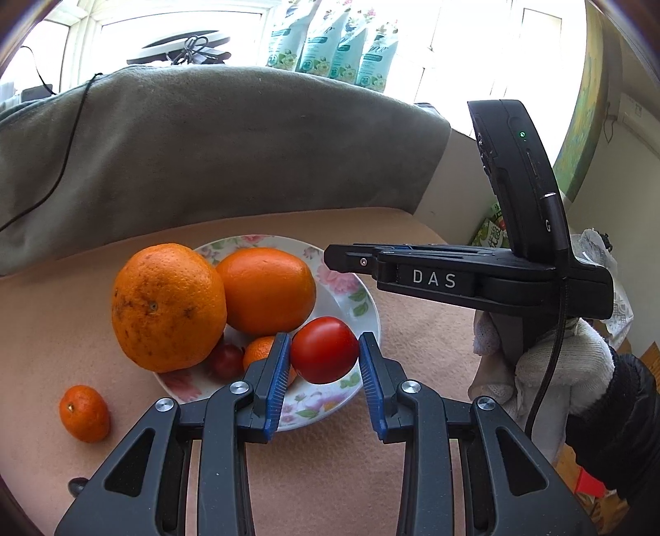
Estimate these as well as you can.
Prompt: camera distance: the point at [246, 296] less than the point at [449, 183]? Yes or no?
Response: Yes

Prompt: camera distance: the point at [219, 112] less than the point at [364, 438]? Yes or no?
Response: No

Prompt: camera distance: the point at [300, 310] less than the point at [482, 280]? Yes or no?
Response: No

Prompt: Compute the depth of the point at [314, 465] in camera coordinates. Report lengths in millimeters. Roughly is fine.
Response: 125 millimetres

Prompt: Taking depth into account, what's the distance between the point at [219, 112] and the point at [300, 310], in millimeters? Roughly is fine.
Response: 191 millimetres

Prompt: Find the real distance, not the image one, between the point at [482, 280] and the point at [314, 465]. Report lengths in millimeters. Roughly is fine.
Response: 140 millimetres

Prompt: Quick check: how far is the point at [364, 438] from the point at [246, 296], in millimeters? Roughly is fine.
Response: 123 millimetres

